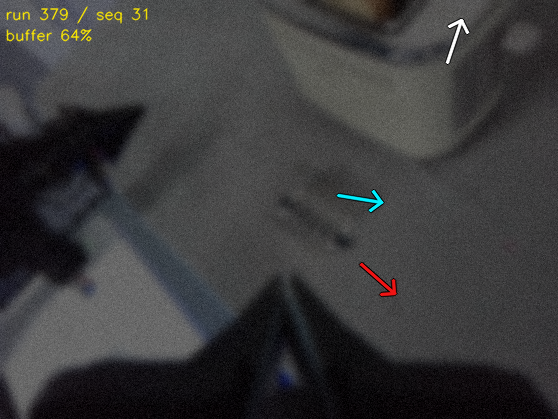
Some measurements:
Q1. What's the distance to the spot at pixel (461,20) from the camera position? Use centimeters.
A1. 31.2

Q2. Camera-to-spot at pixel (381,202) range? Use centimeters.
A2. 46.8

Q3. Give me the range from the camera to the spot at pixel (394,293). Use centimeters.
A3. 42.1

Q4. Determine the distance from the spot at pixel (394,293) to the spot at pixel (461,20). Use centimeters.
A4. 26.4

